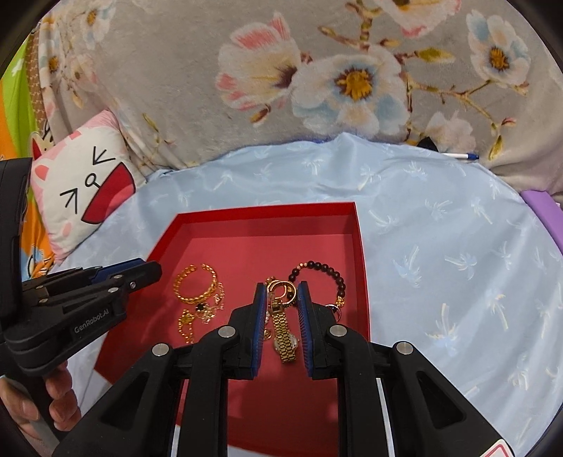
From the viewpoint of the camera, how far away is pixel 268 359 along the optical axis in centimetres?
17.3

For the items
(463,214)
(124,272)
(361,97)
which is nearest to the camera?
(124,272)

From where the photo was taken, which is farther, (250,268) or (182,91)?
(182,91)

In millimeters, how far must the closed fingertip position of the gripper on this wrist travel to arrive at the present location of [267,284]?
106

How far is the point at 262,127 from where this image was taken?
16.51 inches

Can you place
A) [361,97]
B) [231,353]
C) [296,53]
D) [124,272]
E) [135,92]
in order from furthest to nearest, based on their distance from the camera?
[135,92] → [361,97] → [296,53] → [124,272] → [231,353]

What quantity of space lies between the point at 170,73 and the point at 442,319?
0.595 metres

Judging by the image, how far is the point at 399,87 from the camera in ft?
0.909

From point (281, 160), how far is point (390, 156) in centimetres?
20.2

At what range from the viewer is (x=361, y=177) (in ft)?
1.023

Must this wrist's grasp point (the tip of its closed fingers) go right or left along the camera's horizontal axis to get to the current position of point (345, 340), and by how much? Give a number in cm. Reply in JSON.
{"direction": "right", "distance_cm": 2.2}

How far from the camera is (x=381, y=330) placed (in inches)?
6.82

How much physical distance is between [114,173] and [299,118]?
48.3 centimetres

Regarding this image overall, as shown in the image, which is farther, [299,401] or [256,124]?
[256,124]

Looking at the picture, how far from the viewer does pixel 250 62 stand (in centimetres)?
29.7

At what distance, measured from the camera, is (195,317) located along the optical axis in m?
0.216

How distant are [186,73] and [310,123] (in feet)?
0.926

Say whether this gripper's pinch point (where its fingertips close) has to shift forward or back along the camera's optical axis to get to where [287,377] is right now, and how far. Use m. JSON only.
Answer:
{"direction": "forward", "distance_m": 0.029}

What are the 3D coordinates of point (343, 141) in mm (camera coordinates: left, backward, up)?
(-113, -367, 176)

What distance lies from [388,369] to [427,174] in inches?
12.79

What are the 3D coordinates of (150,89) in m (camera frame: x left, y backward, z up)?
(0.302, -0.345, 0.336)

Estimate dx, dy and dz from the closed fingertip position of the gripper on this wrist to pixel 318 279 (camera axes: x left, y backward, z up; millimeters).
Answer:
(-36, -97, -9)

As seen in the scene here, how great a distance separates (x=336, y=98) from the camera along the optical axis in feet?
1.094

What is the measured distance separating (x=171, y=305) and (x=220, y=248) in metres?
0.101

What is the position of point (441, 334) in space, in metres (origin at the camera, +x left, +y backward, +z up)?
(-0.148, -0.148, -0.091)

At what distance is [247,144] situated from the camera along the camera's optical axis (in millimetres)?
461

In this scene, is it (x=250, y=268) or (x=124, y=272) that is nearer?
(x=124, y=272)
